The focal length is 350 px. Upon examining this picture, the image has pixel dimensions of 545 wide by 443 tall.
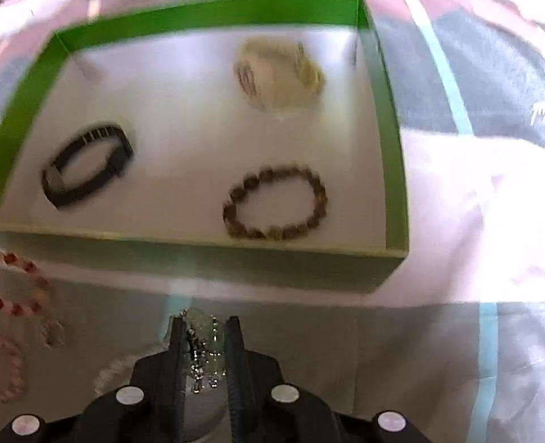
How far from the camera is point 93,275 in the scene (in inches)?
8.65

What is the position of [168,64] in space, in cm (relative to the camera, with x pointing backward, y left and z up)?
(-29.3, 9.1, 14.9)

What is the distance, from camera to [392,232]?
0.164m

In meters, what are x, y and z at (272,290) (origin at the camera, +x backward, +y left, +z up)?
(-0.209, -0.001, -0.042)

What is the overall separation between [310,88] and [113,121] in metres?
0.170

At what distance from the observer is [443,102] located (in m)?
0.261

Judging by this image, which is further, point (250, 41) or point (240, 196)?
point (250, 41)

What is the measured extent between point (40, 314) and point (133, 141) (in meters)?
0.157

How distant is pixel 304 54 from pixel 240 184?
123 millimetres

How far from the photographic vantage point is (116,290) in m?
0.214

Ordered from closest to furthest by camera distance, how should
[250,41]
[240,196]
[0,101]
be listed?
[240,196] < [250,41] < [0,101]

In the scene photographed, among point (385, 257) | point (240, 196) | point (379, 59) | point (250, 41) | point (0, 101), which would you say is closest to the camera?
point (385, 257)

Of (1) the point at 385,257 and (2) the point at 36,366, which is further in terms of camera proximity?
(2) the point at 36,366

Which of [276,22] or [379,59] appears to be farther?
[276,22]

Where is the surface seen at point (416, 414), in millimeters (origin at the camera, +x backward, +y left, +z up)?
(-172, -91, -111)

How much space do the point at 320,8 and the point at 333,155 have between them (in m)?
0.119

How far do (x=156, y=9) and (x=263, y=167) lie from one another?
16.0 cm

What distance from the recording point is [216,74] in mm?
286

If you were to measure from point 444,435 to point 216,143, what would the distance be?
25.6 cm

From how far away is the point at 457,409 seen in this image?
0.556ft

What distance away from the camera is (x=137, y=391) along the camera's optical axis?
72 mm

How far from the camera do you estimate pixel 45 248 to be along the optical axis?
18.7cm

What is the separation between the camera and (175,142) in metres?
0.259
